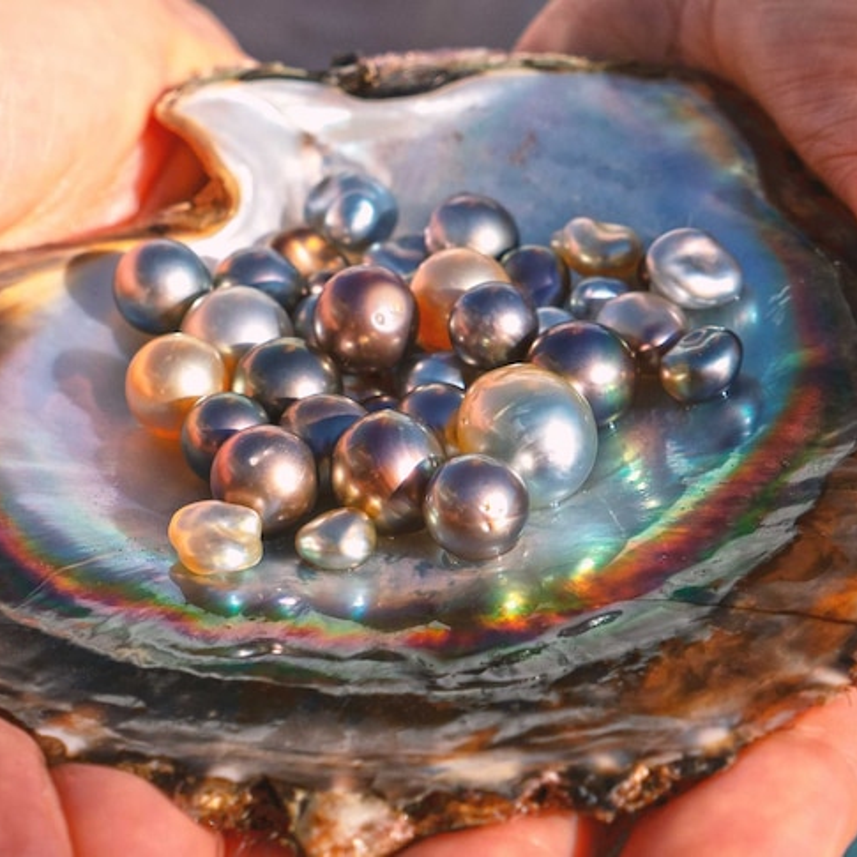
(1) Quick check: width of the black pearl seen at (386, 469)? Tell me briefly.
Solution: Around 0.012 meters, I'd say.
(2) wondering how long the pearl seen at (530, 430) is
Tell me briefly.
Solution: It measures roughly 0.015 meters.
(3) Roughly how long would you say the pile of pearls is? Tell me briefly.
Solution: It measures roughly 0.068 meters.
